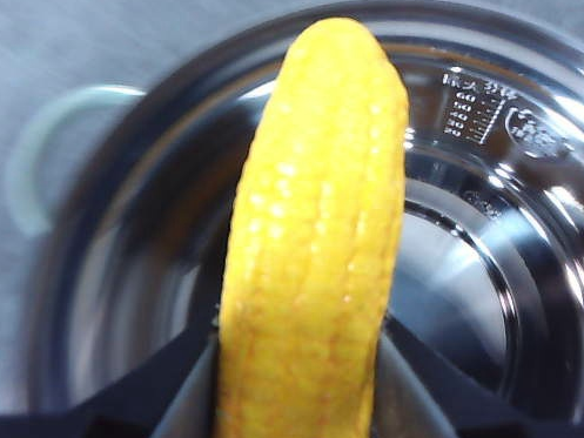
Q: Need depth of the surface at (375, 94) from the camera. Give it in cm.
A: ~10.9 centimeters
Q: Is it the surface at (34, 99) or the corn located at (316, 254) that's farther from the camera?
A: The surface at (34, 99)
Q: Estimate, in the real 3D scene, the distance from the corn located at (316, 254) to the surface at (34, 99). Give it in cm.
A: ~34.2 centimeters
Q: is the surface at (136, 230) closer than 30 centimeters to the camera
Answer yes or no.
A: Yes
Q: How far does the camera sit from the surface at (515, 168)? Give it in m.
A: ~0.224 meters
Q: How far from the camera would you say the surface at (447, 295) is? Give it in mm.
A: ~275 millimeters
